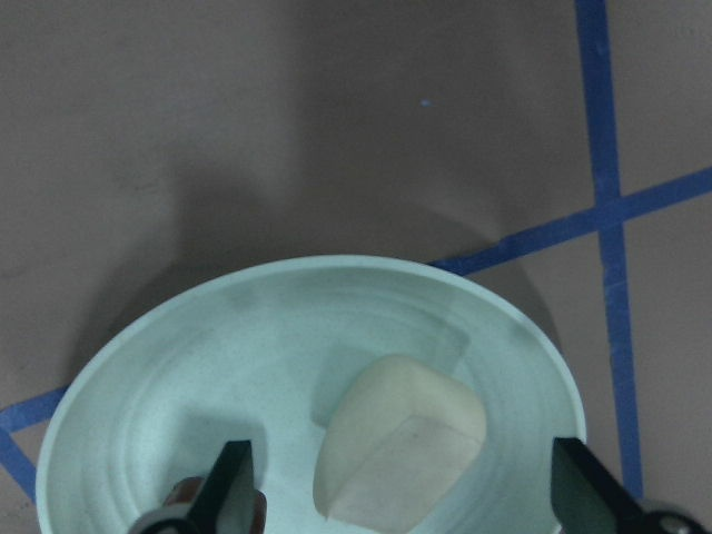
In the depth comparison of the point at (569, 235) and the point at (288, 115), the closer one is the point at (288, 115).
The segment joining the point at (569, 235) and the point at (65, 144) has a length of 17.1 cm.
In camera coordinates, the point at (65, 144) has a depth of 15.3 cm.
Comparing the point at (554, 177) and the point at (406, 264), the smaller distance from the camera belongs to the point at (406, 264).
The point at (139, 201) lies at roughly 16.3 cm from the camera.
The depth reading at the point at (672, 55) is 16.9 cm.
